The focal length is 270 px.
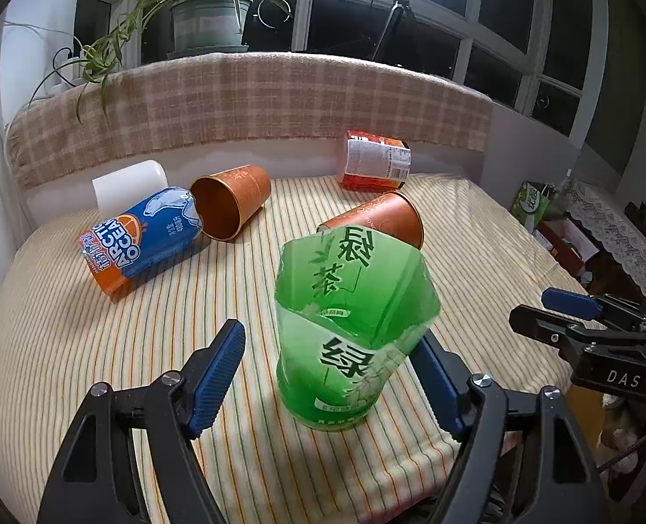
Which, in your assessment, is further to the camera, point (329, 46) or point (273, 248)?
point (329, 46)

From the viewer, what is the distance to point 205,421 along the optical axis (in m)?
0.065

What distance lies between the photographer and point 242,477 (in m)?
0.119

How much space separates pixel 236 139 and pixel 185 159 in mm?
83

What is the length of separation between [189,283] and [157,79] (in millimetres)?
275

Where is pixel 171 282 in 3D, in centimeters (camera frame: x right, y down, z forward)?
(-14.3, 2.0, 22.4)

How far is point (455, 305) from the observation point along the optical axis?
24.2cm

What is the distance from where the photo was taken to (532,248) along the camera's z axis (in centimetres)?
33.7

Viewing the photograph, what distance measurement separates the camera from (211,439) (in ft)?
0.439

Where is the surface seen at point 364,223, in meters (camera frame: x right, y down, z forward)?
(0.036, -0.033, 0.227)

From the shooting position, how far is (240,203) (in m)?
0.244

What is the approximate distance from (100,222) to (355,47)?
1.161 m

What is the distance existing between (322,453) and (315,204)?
28.6 cm

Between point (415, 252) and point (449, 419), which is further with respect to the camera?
point (415, 252)

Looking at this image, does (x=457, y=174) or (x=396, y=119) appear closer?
(x=396, y=119)

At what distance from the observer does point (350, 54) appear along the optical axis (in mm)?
905

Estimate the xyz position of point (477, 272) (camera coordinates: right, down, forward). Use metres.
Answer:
(0.184, 0.013, 0.283)

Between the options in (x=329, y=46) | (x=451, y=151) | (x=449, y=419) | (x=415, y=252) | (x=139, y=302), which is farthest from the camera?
(x=329, y=46)

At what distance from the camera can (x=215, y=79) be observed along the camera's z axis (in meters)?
0.273

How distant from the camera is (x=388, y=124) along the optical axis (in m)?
0.399

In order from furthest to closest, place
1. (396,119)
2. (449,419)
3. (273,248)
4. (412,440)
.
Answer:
(396,119)
(273,248)
(412,440)
(449,419)

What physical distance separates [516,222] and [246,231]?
0.452 m

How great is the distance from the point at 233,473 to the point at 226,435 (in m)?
0.027
